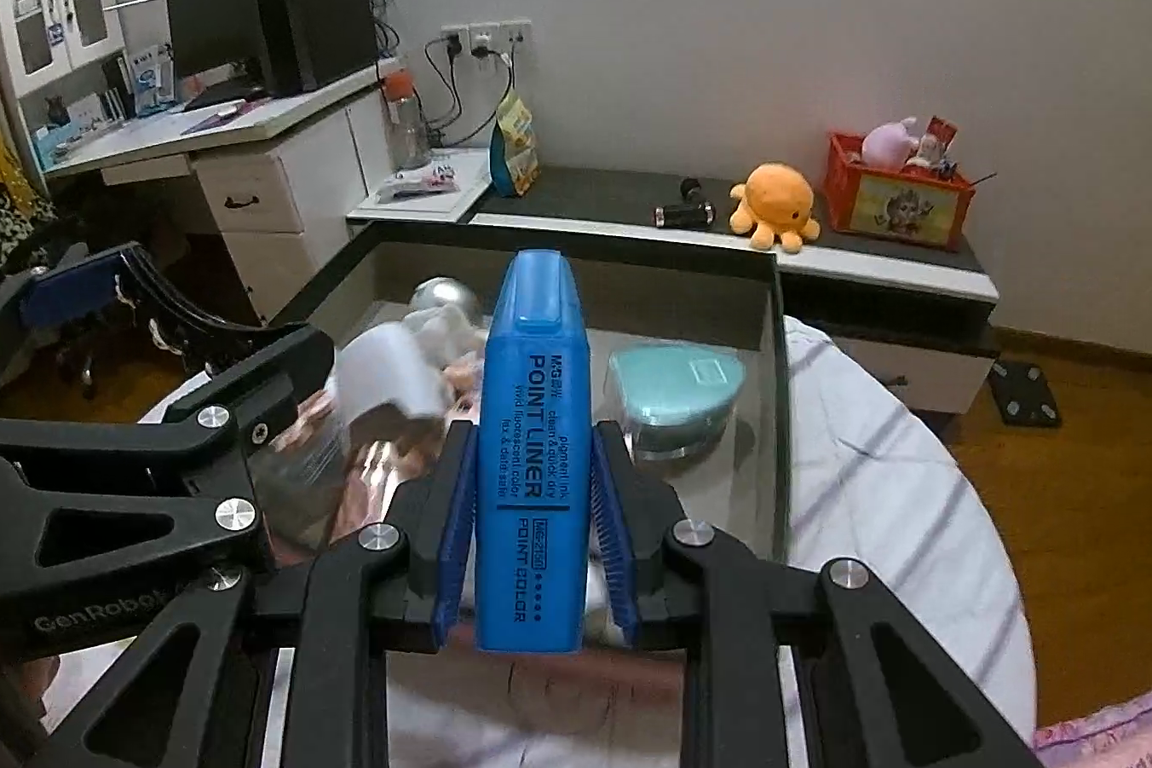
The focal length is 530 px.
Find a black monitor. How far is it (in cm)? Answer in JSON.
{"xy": [208, 17], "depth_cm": 117.9}
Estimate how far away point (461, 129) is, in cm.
135.5
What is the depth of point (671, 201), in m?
1.124
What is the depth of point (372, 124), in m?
1.217
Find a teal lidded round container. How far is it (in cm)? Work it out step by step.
Location: (674, 388)
Endpoints: (677, 344), (677, 462)
Size in pixels = 462 - 344 = 118 px
Actual size ≈ 5.9 cm
Distance = focal length · actual size / size in pixels = 530 · 5.9 / 118 = 26.5 cm
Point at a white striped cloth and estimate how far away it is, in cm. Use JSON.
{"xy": [908, 490], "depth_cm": 20.3}
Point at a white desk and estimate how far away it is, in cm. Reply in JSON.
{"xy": [242, 166], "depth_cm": 96.9}
